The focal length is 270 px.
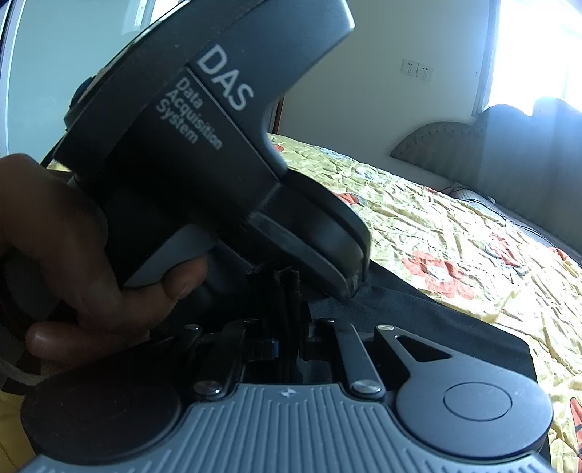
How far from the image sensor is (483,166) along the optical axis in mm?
1129

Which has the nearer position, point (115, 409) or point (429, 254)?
point (115, 409)

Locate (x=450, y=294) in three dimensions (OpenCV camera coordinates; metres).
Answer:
(0.176, 0.054, 0.258)

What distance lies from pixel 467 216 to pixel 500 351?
492 mm

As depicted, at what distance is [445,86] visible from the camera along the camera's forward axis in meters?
1.106

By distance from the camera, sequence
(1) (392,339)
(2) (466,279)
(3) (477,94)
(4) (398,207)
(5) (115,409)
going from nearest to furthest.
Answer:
(5) (115,409), (1) (392,339), (2) (466,279), (4) (398,207), (3) (477,94)

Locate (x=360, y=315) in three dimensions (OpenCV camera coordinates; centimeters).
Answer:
(5.3, 5.4, 19.8)

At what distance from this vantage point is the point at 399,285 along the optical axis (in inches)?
9.42

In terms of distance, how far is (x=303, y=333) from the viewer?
9.8cm

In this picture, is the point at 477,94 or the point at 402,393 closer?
the point at 402,393

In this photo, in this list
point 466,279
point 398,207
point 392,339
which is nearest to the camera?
point 392,339

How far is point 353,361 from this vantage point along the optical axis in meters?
0.067

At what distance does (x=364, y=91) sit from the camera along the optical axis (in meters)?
1.314

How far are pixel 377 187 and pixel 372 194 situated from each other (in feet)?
0.145

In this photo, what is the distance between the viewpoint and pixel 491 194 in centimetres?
115.4

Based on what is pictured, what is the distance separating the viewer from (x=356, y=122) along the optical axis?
1.408 metres

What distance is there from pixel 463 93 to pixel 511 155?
0.418m

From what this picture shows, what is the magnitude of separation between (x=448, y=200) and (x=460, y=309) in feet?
1.813

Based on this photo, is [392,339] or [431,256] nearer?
[392,339]

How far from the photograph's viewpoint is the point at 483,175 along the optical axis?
3.758 ft

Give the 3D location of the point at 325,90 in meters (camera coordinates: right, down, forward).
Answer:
(0.204, -0.906, 1.408)

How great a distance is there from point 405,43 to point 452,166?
0.746 meters

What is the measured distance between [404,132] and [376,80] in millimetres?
332
